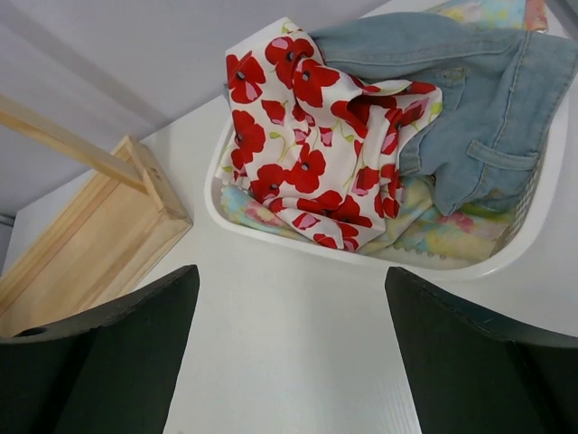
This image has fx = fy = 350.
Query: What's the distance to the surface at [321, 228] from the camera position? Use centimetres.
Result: approximately 34.3 cm
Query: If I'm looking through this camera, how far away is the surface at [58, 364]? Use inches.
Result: approximately 2.4 in
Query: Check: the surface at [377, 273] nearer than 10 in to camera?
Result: no
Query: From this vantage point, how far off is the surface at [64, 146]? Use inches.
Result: approximately 18.1 in
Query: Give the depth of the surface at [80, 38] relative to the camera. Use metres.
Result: approximately 0.505 m
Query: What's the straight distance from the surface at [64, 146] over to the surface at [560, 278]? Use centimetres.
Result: approximately 57.8 cm
